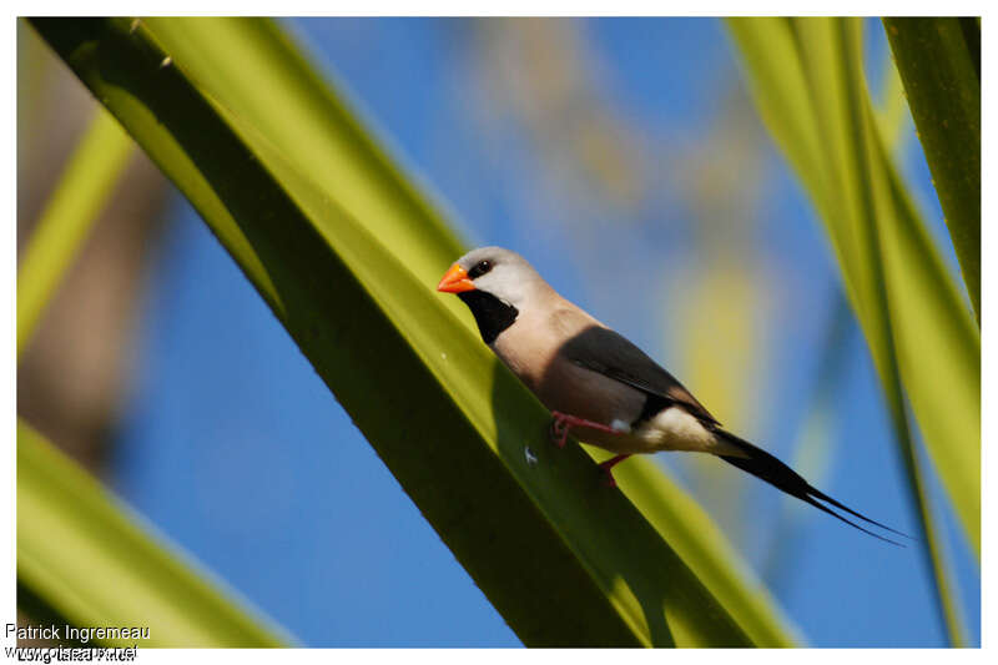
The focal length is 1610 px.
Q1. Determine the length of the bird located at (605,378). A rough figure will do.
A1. around 16 cm

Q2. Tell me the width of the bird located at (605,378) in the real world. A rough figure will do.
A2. around 4 cm

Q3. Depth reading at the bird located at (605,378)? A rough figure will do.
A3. around 48 cm

